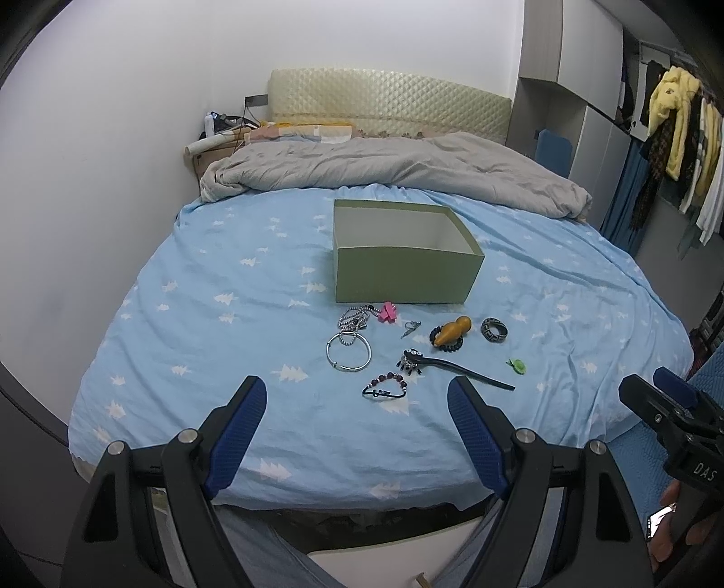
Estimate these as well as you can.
proximity winner the pink clip near (x=388, y=313) vs the cream headboard near (x=389, y=104):
The pink clip
the blue bed sheet near (x=226, y=290) range from camera:
474mm
the orange gourd near (x=450, y=331) observed depth:
403mm
nearest pick (the open green box near (x=403, y=276), the grey duvet near (x=389, y=168)):
The open green box
viewer distance to the point at (x=532, y=359):
397mm
the point at (x=370, y=372) depth from viewpoint:
375mm
estimated depth of the point at (x=516, y=343):
424mm
camera-to-point at (x=176, y=120) distance:
1071mm
